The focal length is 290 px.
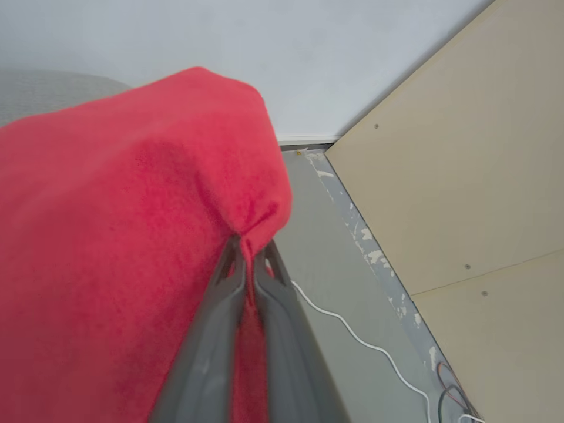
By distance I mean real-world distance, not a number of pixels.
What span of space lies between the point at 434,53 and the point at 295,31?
517 mm

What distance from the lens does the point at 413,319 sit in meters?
1.00

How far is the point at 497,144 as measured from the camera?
0.82 metres

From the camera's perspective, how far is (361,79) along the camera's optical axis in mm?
826

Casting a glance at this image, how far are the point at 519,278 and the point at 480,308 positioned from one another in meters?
0.14

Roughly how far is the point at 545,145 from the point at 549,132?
0.03 metres

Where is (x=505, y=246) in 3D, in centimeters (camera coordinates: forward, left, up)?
(85.3, -63.8, -10.1)

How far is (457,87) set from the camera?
0.84 metres

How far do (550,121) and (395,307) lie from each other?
25.40 inches

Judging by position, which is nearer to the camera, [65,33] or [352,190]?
[65,33]

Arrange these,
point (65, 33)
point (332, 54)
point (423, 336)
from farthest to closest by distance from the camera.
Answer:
point (423, 336)
point (332, 54)
point (65, 33)

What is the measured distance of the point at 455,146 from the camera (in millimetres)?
881

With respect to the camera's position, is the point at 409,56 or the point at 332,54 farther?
the point at 409,56

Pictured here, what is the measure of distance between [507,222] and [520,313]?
10.44 inches

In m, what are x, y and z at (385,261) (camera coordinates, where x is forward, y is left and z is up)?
(1.067, -0.373, -0.183)

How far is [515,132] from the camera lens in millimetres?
788

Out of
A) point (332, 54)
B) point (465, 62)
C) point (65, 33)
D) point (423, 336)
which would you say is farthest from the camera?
point (423, 336)

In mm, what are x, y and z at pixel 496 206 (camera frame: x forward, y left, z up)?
(848, -603, 13)

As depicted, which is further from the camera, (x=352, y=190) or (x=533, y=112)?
(x=352, y=190)

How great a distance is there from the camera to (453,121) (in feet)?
2.86

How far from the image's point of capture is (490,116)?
0.81m

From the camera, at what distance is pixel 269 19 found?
20.22 inches

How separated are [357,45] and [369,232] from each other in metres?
0.63
